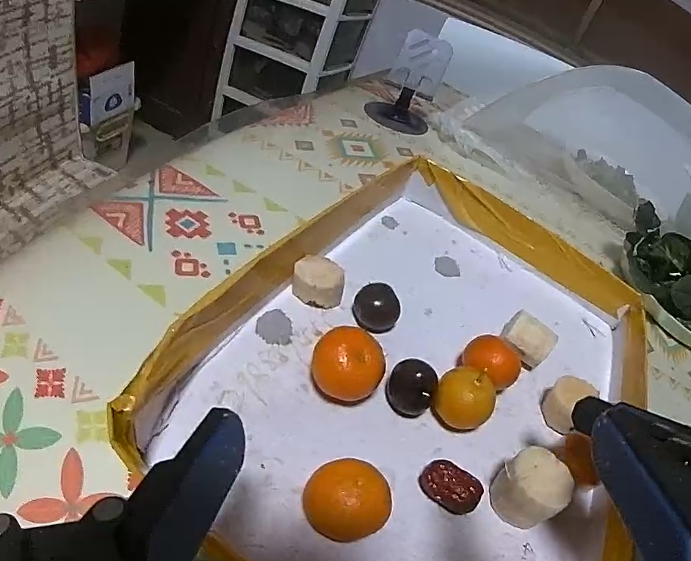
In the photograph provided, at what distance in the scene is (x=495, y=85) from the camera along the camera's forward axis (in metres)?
0.873

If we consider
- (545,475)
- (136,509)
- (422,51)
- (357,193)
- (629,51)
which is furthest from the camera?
(629,51)

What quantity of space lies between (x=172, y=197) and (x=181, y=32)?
1.422m

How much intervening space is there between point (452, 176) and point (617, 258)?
0.242m

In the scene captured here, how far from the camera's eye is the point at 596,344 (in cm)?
31.5

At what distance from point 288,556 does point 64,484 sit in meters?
0.102

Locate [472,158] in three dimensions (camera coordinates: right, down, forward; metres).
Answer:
(0.145, -0.144, 0.498)

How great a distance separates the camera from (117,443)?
13.8cm

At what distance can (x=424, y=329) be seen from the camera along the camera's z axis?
27.7 cm

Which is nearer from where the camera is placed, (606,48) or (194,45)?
(606,48)

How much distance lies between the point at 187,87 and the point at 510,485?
1689 millimetres

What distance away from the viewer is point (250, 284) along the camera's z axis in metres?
0.225

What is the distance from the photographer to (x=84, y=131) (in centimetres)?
116.1

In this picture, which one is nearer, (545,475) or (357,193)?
(545,475)

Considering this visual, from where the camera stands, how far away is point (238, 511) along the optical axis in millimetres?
169

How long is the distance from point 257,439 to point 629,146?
603mm

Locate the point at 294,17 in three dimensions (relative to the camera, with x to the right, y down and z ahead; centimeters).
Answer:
(-19.5, -84.8, 129.1)

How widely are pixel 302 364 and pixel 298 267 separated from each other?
0.187 feet

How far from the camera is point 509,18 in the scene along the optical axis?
51.90 inches

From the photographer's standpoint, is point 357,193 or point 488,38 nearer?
point 357,193

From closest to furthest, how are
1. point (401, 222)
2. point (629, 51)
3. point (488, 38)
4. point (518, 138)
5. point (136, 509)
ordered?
1. point (136, 509)
2. point (401, 222)
3. point (518, 138)
4. point (488, 38)
5. point (629, 51)

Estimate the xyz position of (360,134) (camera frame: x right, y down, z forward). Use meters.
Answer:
(0.013, -0.154, 0.459)

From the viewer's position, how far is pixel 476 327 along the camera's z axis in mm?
291
